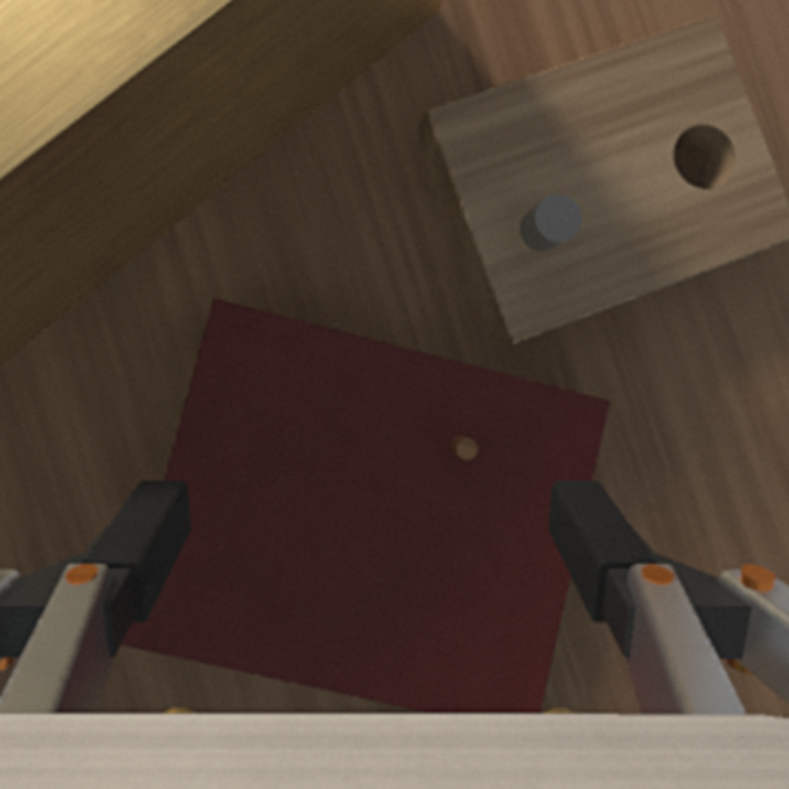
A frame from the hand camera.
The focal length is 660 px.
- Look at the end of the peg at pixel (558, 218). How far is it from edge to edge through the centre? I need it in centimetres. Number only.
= 1.2
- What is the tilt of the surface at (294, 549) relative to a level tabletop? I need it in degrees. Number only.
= 0
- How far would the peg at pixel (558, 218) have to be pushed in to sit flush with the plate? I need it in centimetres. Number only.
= 1.2
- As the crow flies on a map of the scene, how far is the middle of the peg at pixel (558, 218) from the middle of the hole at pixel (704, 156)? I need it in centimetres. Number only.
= 4.9
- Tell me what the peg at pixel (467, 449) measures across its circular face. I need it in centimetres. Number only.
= 0.5
